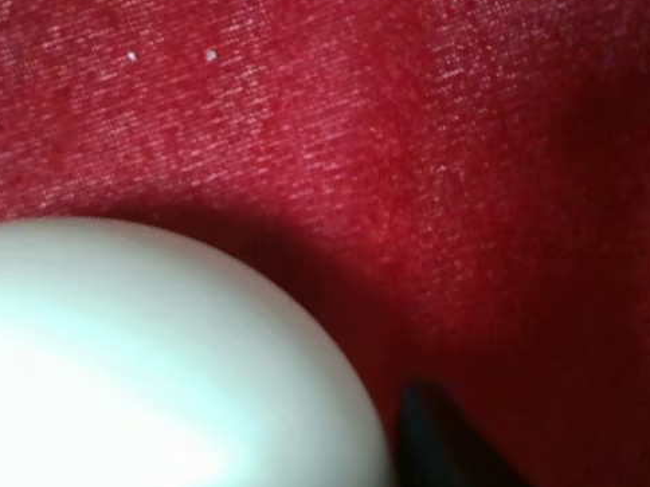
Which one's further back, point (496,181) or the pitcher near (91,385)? point (496,181)
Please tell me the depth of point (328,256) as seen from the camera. 13.6 centimeters
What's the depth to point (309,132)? 13.1 centimeters
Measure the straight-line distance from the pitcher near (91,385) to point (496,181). 8.4 centimeters
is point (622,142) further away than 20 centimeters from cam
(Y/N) N
